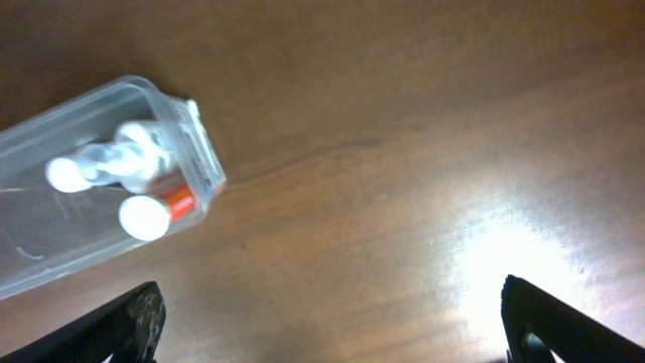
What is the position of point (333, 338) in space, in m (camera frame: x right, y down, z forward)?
(0.017, 0.200, 0.413)

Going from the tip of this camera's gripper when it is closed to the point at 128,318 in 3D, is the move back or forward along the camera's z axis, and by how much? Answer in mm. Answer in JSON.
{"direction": "back", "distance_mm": 23}

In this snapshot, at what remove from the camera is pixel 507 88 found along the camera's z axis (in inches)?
13.68

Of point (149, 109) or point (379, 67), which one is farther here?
point (379, 67)

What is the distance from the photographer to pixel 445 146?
1.187 feet

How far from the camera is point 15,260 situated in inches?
16.19

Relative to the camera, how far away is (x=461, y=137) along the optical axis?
0.359 metres

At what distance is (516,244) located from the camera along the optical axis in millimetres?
380

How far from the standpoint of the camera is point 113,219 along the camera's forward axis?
0.394 m

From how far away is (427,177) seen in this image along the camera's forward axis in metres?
0.369

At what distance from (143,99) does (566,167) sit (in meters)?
0.441

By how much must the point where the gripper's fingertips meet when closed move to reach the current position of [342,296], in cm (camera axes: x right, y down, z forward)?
(2.8, 10.8, 30.7)

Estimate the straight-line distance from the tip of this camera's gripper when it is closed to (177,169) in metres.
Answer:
0.244

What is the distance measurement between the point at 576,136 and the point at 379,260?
0.257 meters

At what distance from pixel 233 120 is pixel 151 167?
114 mm

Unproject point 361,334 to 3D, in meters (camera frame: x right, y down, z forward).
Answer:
(0.053, 0.194, 0.411)

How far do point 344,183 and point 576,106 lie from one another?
0.264m

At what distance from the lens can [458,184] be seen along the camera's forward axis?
1.212 ft

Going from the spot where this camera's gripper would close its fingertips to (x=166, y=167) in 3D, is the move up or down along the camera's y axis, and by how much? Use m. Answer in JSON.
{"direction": "up", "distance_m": 0.046}

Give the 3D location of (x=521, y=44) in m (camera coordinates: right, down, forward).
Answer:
(0.211, -0.142, 0.339)

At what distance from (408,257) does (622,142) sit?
0.263 m

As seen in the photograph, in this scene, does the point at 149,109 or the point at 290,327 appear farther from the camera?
the point at 290,327

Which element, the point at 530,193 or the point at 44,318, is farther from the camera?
the point at 44,318

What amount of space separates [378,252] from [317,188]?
0.347 ft

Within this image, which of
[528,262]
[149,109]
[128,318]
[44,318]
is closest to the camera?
[128,318]

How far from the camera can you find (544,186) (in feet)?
1.199

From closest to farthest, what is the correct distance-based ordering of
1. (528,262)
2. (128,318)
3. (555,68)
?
1. (128,318)
2. (555,68)
3. (528,262)
